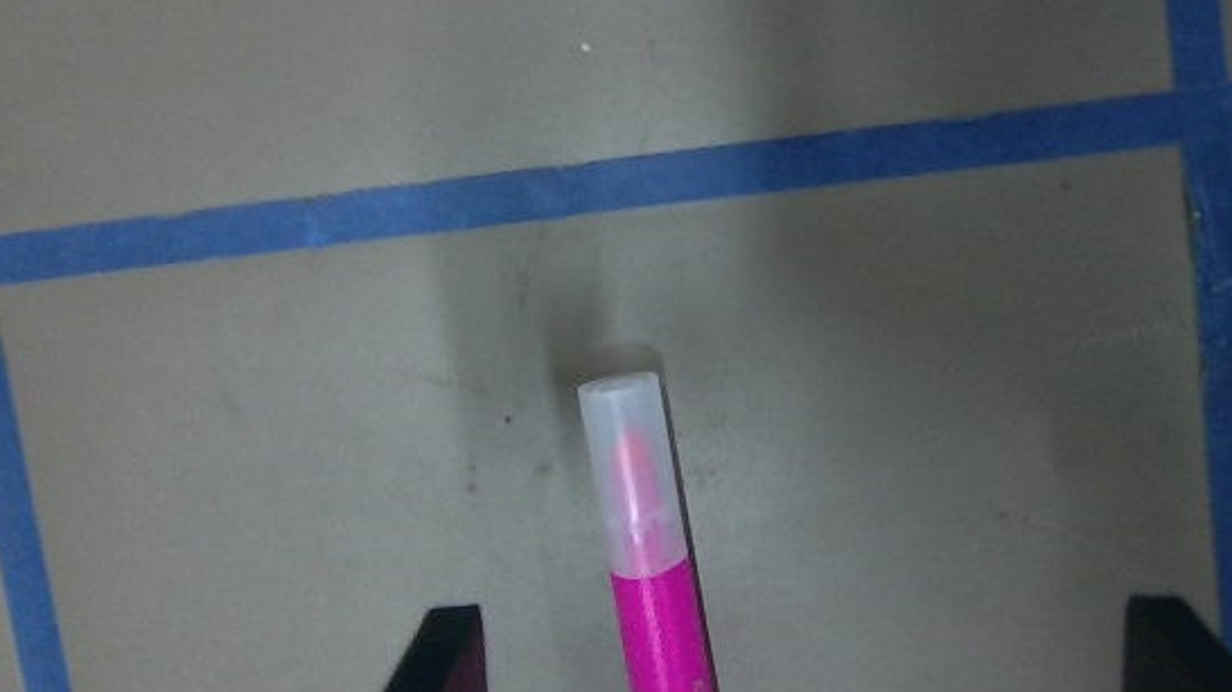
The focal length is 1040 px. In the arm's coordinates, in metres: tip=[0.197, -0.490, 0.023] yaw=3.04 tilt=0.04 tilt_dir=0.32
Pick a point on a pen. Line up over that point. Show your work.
Pen: pixel (660, 605)
Going straight down, the gripper lands at: (790, 538)
Gap right in the picture ≈ -0.024 m
Gap up in the picture ≈ -0.011 m
Picture right, in the arm's axes = (cos(yaw), sin(yaw)) = (cos(3.04), sin(3.04)) = (-0.995, 0.101)
Picture up, in the arm's axes = (-sin(yaw), cos(yaw)) = (-0.101, -0.995)
Move = gap right · picture right + gap up · picture up = -0.024 · (-0.995, 0.101) + (-0.011) · (-0.101, -0.995) = (0.025, 0.009) m
New position = tip + move = (0.197, -0.490) + (0.025, 0.009) = (0.222, -0.481) m
Length of the move = √(0.025² + 0.009²) = 0.027 m
Lined up already (within 0.02 m)? 0.027 ≥ 0.02, so no
